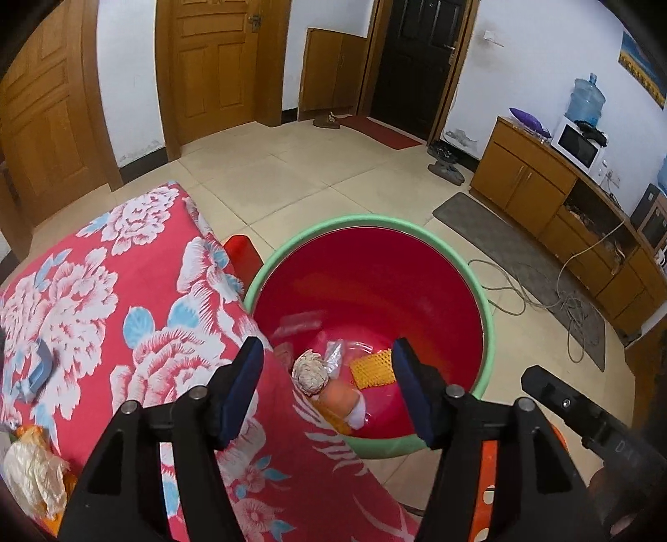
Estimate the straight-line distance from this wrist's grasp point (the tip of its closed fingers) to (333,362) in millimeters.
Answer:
301

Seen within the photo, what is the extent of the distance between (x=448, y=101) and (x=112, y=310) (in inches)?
92.99

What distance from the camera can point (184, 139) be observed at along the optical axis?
152.0 cm

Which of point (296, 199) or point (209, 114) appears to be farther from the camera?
point (209, 114)

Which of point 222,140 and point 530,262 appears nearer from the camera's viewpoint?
point 530,262

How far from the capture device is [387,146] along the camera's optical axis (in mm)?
1796

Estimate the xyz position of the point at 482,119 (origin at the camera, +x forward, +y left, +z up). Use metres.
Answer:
(1.482, -1.203, 1.244)

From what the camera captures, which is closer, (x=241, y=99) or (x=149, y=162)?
(x=149, y=162)

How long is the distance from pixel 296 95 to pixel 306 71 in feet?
0.765

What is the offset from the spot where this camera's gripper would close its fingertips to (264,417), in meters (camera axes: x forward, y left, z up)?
(0.004, 0.039, -0.051)

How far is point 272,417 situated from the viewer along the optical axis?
0.135 metres

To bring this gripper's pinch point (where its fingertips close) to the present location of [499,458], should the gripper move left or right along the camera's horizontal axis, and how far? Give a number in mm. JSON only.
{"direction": "right", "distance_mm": 55}

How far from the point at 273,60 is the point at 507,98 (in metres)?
1.797

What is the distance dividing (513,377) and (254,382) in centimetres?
100.6

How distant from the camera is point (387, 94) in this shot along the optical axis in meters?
2.056

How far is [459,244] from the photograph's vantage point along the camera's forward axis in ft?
3.692

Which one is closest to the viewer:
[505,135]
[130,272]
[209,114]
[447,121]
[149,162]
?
[130,272]

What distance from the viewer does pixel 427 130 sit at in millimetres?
1994

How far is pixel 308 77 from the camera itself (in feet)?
5.482

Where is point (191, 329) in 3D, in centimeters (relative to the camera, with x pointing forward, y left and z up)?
(16.3, 10.0, -3.9)

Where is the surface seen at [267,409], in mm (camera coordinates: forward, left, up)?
(138, 38, -81)

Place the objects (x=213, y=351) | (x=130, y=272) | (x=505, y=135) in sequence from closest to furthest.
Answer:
1. (x=213, y=351)
2. (x=130, y=272)
3. (x=505, y=135)

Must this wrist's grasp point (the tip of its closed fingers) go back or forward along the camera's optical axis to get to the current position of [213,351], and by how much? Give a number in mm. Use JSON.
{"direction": "forward", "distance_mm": 26}

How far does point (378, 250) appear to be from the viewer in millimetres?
310

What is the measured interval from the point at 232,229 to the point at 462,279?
0.974 meters

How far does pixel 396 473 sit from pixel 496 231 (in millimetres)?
1347

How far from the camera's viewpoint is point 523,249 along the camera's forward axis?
119.6 centimetres
